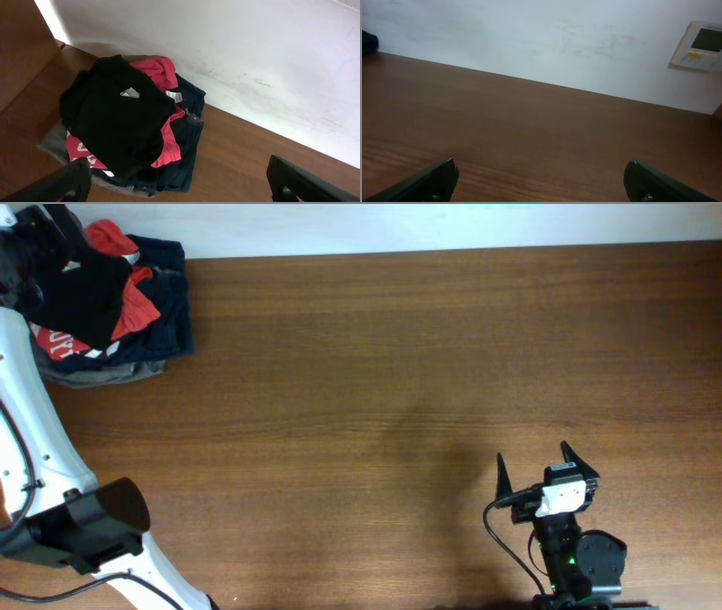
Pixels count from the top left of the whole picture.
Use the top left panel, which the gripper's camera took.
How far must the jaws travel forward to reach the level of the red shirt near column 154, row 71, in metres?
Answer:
It's 0.337m.
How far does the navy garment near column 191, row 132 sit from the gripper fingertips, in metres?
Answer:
The fingertips are 0.321m from the navy garment near column 191, row 132.
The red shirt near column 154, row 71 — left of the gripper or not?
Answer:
Yes
